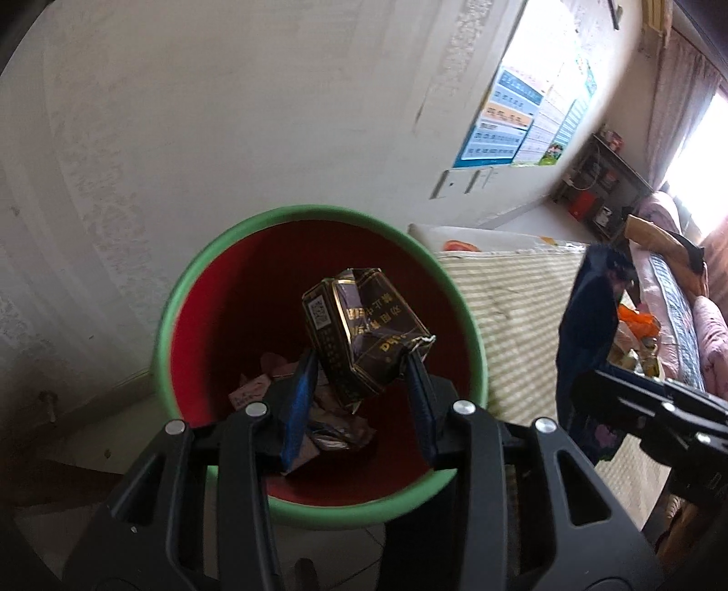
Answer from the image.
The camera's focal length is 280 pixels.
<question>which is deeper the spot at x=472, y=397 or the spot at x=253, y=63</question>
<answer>The spot at x=253, y=63 lies farther out.</answer>
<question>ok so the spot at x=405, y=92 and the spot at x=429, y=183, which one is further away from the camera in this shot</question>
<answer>The spot at x=429, y=183 sits farther back.</answer>
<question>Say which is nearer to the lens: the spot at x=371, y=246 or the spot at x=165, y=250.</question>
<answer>It's the spot at x=371, y=246.</answer>
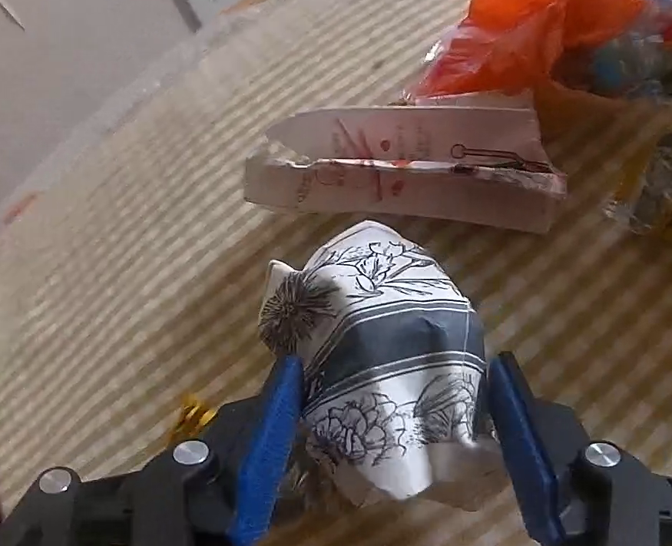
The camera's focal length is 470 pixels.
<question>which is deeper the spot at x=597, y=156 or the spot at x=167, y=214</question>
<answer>The spot at x=167, y=214 lies farther out.</answer>
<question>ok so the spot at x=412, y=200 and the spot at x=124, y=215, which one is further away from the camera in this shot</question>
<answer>The spot at x=124, y=215 sits farther back.</answer>
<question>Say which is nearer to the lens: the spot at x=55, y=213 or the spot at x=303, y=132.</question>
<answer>It's the spot at x=303, y=132.</answer>
